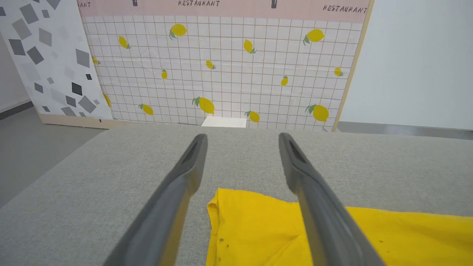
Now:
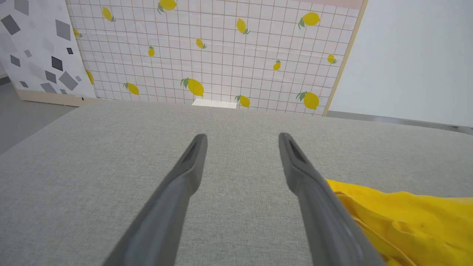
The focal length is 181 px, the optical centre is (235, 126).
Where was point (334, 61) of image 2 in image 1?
[341, 74]
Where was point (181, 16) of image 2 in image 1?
[191, 40]
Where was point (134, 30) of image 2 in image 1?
[148, 55]
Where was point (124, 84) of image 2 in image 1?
[139, 105]
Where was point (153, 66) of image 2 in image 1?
[166, 88]
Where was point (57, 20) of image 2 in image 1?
[77, 50]
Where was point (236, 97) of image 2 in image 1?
[246, 113]
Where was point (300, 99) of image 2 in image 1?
[310, 112]
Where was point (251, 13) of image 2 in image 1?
[256, 34]
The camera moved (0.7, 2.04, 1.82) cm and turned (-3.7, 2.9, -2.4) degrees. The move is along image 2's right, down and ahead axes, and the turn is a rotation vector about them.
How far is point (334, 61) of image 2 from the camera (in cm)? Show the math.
Match in image 1: (341, 74)
Lens distortion: small
With the camera's turn undone = (341, 74) rotated by (3.7, -2.9, 2.4) degrees = (333, 67)
Parallax in y = 67 - 61 = 6 px, too small to triangulate
Depth by eye: about 81.0 cm
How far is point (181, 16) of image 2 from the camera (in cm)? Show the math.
Match in image 1: (191, 40)
Lens distortion: small
With the camera's turn undone = (191, 40) rotated by (3.7, -2.9, 2.4) degrees = (184, 22)
Parallax in y = 22 - 16 = 6 px, too small to triangulate
Depth by eye: about 75.9 cm
